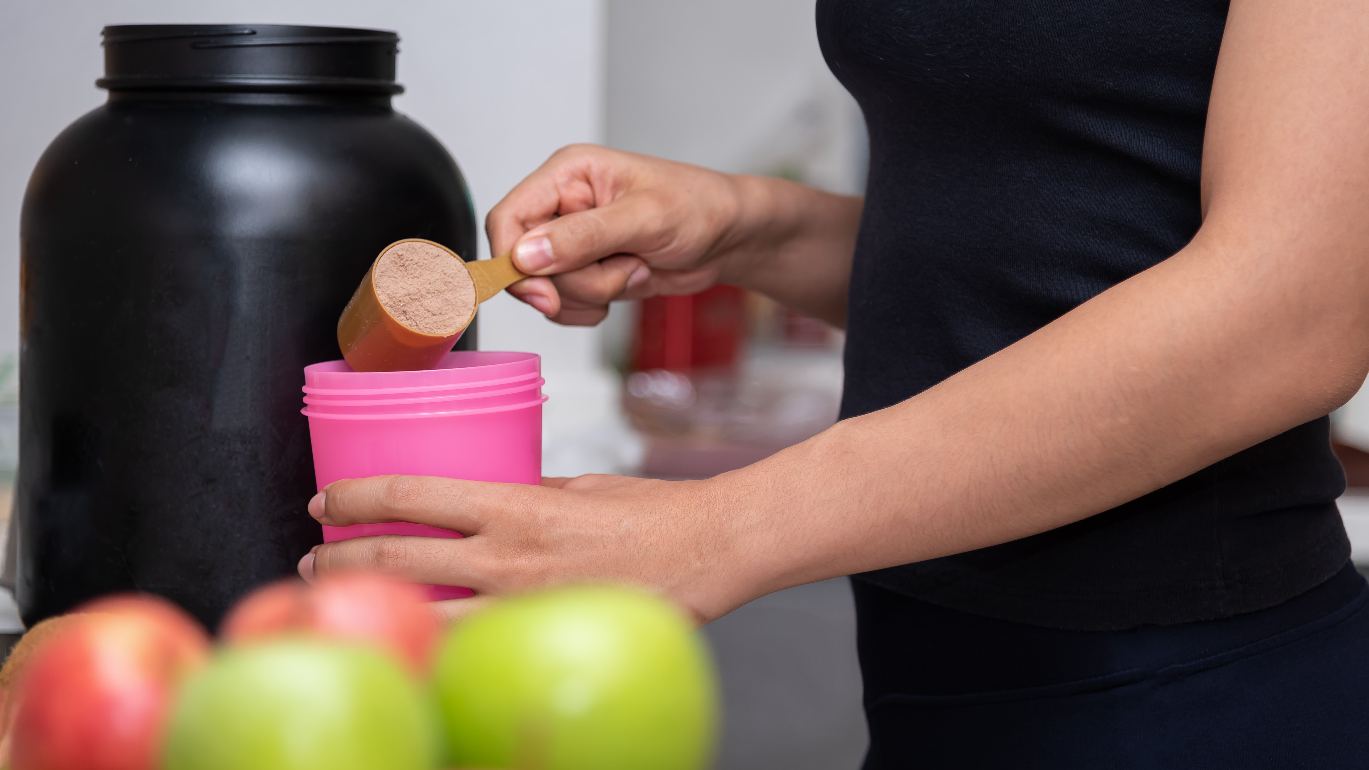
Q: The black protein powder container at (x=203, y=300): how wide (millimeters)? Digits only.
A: 228
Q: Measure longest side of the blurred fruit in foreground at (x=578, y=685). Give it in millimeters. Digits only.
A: 77
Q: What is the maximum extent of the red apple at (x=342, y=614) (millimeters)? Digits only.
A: 58
